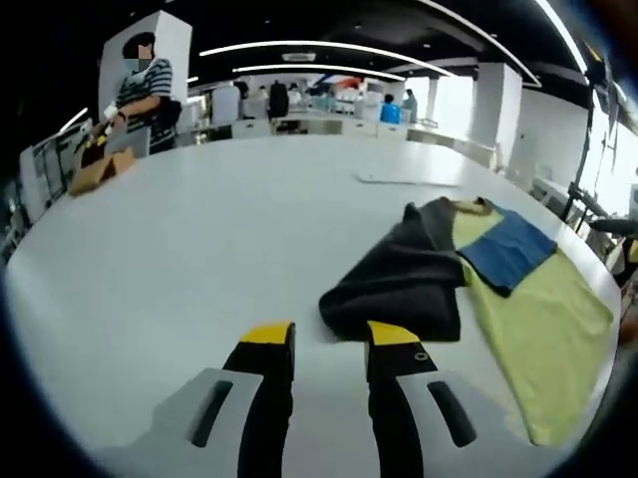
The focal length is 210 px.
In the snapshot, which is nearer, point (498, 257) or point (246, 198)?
point (498, 257)

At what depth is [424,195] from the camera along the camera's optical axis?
1.223 ft

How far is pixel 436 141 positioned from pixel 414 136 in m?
0.332

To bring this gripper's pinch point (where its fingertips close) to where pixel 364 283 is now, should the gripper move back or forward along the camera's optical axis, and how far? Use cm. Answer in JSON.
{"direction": "forward", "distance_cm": 4.2}

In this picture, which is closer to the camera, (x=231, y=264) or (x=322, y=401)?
(x=322, y=401)

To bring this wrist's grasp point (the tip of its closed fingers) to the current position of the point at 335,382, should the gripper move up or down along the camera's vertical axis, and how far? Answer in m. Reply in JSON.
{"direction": "down", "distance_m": 0.048}

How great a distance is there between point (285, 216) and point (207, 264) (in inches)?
4.87

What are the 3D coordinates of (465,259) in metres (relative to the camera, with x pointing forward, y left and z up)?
(0.212, -0.163, -0.029)

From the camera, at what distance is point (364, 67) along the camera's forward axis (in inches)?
184.60

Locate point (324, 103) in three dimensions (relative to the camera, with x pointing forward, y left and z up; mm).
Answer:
(4708, 86, 3427)

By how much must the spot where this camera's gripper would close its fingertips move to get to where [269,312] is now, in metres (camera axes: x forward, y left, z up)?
(0.036, 0.045, -0.012)

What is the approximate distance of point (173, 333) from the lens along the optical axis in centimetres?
13.2

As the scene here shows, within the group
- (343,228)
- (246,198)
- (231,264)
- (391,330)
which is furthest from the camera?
(246,198)

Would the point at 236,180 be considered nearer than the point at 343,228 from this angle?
No

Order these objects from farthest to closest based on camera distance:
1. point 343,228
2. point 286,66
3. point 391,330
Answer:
point 286,66
point 343,228
point 391,330

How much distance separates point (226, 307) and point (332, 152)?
536 millimetres

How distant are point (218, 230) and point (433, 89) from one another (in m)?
6.383

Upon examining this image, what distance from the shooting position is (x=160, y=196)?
1.120 ft

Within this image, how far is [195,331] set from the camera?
138 mm

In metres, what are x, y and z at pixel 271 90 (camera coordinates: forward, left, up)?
(1.739, 0.575, 1.490)

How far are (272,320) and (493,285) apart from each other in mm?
232

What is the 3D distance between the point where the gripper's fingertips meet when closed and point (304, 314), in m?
0.043

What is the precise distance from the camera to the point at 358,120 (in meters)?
2.016

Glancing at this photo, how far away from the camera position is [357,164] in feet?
1.643

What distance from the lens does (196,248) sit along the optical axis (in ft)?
0.718

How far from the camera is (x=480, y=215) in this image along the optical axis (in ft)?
1.017

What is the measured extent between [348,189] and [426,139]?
2623 millimetres
